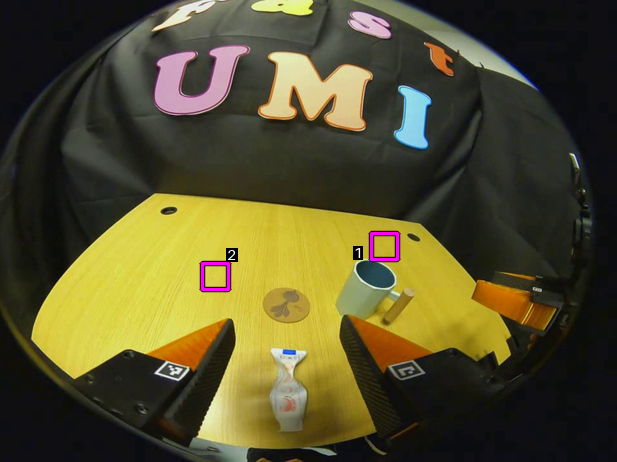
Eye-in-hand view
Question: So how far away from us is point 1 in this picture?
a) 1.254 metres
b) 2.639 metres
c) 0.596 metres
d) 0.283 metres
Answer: c

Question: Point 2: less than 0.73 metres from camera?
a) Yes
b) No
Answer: a

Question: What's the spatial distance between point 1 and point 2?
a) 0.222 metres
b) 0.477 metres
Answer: b

